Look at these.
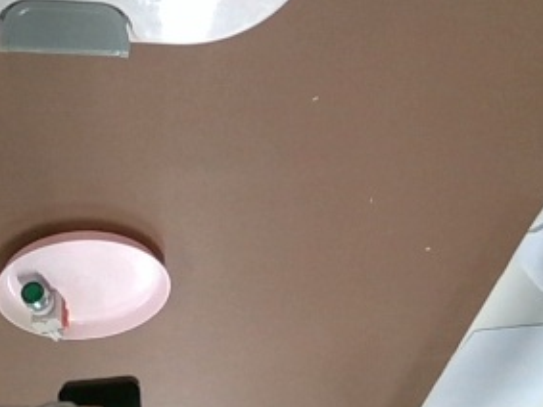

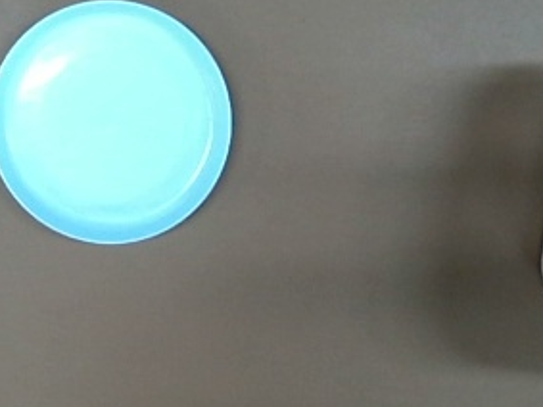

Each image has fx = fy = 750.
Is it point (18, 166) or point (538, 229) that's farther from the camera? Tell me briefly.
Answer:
point (538, 229)
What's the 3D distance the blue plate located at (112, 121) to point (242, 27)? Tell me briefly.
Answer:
Estimated: 126 millimetres.
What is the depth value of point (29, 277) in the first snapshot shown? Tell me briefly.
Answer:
Somewhere near 735 millimetres.
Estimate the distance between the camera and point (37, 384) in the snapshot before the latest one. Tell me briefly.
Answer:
928 millimetres.
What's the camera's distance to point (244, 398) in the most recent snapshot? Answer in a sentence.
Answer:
It's 626 millimetres away.
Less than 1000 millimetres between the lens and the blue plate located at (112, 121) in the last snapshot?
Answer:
Yep.
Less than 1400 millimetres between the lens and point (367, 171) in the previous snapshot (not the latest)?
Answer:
Yep.
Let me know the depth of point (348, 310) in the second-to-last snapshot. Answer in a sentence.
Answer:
Its depth is about 926 millimetres.
